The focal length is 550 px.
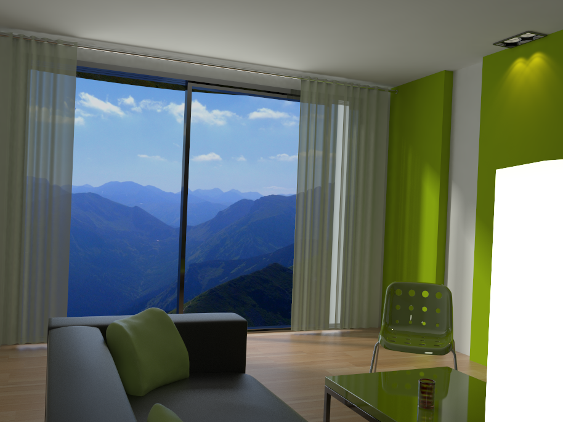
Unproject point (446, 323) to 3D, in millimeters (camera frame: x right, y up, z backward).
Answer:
(1128, -770, -3747)

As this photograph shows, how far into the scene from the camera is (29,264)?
4563 millimetres

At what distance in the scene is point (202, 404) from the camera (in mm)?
2298

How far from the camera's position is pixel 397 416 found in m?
2.37

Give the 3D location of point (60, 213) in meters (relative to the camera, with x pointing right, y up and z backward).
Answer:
(-1.88, -0.02, -4.63)

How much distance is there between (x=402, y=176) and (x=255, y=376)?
9.20ft

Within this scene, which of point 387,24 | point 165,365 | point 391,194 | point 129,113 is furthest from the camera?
point 129,113

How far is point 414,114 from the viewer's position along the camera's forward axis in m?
5.64

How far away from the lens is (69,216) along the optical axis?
15.2 feet

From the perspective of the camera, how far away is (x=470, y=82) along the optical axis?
5039mm

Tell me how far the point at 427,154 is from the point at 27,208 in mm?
3701

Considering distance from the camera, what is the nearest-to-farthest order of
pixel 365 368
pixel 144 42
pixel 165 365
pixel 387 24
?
pixel 165 365 → pixel 387 24 → pixel 365 368 → pixel 144 42

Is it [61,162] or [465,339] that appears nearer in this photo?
[61,162]

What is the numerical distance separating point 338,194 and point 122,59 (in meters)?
2.46

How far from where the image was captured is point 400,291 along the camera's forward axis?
5732 mm

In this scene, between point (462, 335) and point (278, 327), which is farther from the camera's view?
point (278, 327)

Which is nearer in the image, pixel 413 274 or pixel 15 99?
pixel 15 99

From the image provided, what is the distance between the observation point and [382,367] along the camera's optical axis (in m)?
4.40

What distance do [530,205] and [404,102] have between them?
18.7 feet

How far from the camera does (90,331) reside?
2529 millimetres

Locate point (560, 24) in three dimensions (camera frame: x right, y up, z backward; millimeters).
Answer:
(1993, 1329, -3942)

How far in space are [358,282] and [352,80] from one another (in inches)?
83.8

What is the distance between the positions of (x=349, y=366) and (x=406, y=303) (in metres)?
0.85
